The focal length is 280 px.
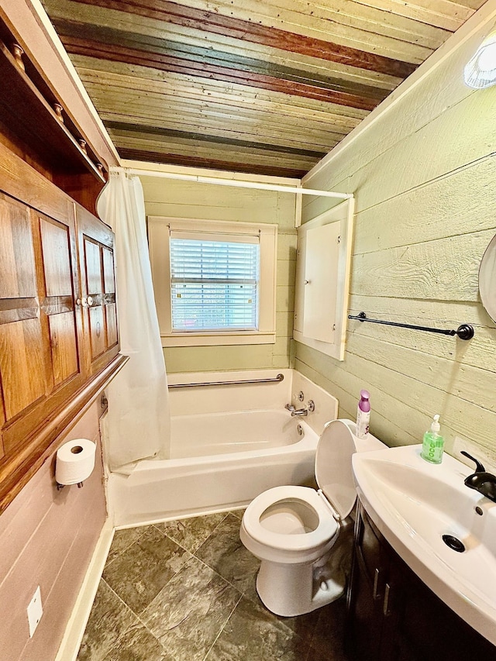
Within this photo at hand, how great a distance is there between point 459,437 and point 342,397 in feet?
2.60

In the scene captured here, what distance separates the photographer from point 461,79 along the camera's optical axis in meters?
1.05

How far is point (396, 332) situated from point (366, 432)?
513 millimetres

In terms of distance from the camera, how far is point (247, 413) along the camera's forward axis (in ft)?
8.48

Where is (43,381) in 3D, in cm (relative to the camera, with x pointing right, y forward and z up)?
(-49, 68, -12)

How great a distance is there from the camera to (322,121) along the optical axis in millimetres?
1648

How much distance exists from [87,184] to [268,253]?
5.36 ft

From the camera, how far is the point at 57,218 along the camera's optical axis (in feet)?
2.49

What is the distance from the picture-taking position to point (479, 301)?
1.00m

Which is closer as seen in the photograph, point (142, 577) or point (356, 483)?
point (356, 483)

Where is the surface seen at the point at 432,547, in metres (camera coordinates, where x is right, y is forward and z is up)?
(0.54, 0.82, -0.64)

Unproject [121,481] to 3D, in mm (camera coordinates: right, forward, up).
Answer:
(-791, 1747, -944)

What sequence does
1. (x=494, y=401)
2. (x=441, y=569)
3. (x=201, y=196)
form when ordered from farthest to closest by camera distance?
(x=201, y=196) → (x=494, y=401) → (x=441, y=569)

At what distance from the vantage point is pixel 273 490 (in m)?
1.58

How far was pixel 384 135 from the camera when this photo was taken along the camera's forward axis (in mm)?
1453

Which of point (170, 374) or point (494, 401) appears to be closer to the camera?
point (494, 401)

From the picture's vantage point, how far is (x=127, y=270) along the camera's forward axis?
1714 millimetres

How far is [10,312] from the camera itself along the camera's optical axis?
562 mm

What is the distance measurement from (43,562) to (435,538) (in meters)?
1.33

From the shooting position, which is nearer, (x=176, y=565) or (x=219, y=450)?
(x=176, y=565)

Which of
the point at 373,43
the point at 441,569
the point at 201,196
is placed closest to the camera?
the point at 441,569

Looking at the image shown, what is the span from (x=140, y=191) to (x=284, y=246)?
4.22ft

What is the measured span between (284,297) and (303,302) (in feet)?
1.06
